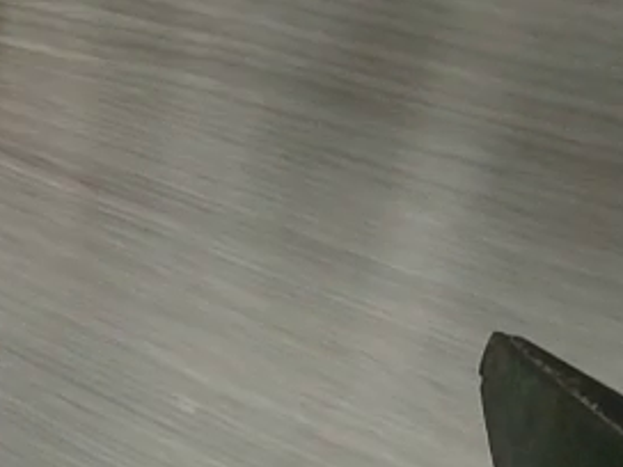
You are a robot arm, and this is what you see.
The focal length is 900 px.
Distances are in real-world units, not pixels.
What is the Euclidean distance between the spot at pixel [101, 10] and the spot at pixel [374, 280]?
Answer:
Approximately 0.101 m
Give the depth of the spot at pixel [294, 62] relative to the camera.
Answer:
Approximately 0.216 m
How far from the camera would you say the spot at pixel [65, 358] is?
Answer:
Approximately 0.269 m
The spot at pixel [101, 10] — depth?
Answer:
Approximately 0.236 m
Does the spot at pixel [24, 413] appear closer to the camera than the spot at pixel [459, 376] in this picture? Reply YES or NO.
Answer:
NO
